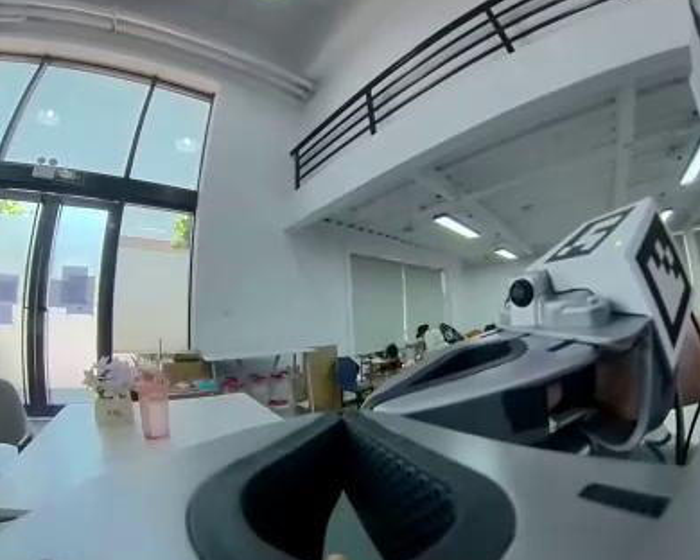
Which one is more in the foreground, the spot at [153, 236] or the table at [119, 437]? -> That's the table at [119, 437].
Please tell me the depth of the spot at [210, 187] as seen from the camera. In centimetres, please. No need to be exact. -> 304 centimetres or so.
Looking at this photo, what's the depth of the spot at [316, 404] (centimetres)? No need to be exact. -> Roughly 329 centimetres.
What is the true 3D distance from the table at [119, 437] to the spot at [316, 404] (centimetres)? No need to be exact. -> That's roughly 304 centimetres.
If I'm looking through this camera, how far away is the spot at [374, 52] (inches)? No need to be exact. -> Close to 113 inches.
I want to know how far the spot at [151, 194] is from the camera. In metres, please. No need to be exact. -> 2.76 metres, roughly.
